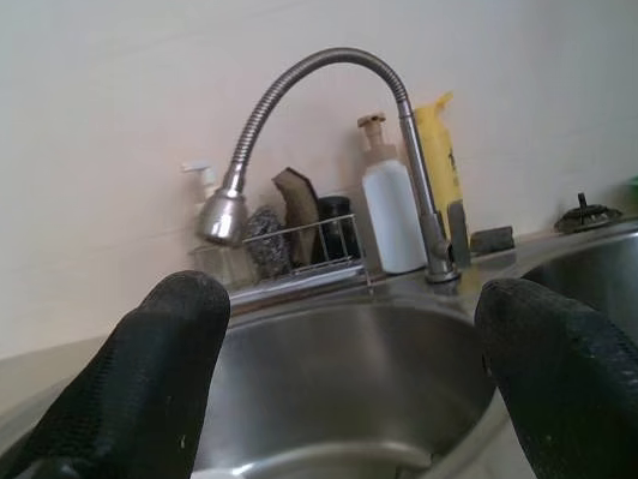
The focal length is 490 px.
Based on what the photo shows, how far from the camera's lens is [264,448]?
20.17 inches

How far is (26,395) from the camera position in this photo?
46.2cm

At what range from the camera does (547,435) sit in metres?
0.074

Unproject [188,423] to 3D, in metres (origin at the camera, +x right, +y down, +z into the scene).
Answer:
(-0.021, 0.029, 0.077)

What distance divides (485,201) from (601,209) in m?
0.134

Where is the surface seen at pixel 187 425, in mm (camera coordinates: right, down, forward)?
(-21, 29, 76)

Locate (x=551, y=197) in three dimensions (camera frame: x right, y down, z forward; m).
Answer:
(0.297, -0.054, 0.612)

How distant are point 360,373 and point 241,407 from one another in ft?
0.432

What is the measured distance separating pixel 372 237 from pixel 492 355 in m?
0.474

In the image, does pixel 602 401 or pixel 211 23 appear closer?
pixel 602 401

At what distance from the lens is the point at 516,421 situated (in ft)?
0.284

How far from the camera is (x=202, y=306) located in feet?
0.287

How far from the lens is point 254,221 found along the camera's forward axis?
1.838 feet

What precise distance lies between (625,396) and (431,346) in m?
0.402

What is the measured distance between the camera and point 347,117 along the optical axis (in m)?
0.602

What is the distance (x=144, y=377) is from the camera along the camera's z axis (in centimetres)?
6.5

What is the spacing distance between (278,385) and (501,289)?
0.456 m

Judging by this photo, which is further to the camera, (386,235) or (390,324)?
(386,235)

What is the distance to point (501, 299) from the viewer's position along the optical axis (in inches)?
3.64

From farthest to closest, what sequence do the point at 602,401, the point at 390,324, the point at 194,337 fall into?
1. the point at 390,324
2. the point at 194,337
3. the point at 602,401

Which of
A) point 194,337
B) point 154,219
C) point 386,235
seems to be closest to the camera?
point 194,337

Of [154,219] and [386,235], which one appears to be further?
[154,219]

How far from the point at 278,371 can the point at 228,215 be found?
21.2 cm
